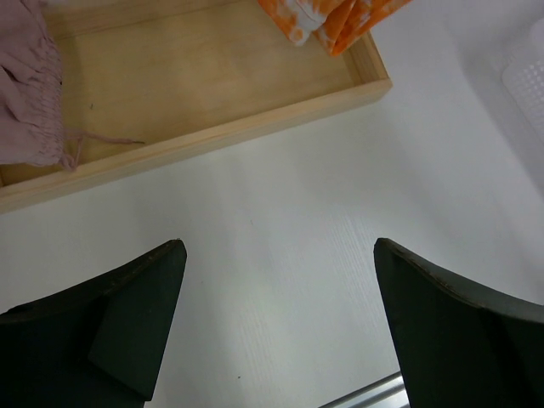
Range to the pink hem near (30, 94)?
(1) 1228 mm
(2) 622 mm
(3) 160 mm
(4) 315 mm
4
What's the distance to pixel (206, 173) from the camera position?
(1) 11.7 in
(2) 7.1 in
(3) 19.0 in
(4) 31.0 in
3
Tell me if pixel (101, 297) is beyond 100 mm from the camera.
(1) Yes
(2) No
2
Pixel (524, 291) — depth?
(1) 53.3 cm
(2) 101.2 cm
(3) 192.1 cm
1
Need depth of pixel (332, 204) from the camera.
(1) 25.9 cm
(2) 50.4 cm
2
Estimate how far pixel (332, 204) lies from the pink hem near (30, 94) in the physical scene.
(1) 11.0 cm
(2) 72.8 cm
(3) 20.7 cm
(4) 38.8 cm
4
